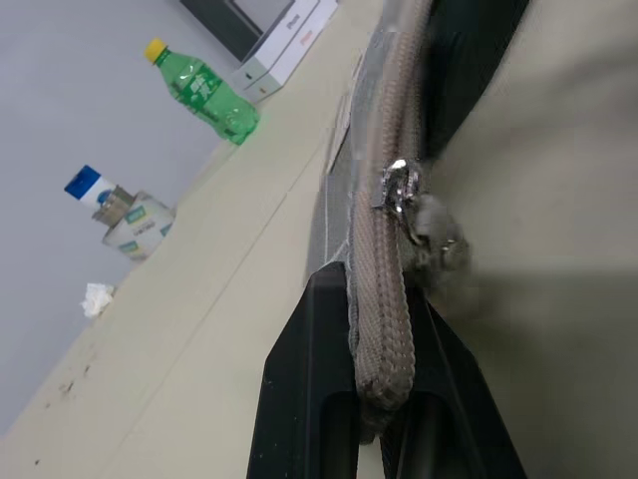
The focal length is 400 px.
**Question:** Looking at this photo, would you say the spot at pixel column 453, row 252 is nearer to the camera than the spot at pixel column 279, row 202?
**Answer:** yep

**Question:** Estimate the distance that separates the spot at pixel column 302, row 185 and the spot at pixel column 364, row 255.
**Answer:** 251mm

**Question:** The spot at pixel column 222, row 84 is how far from the camera?
**Answer:** 502mm

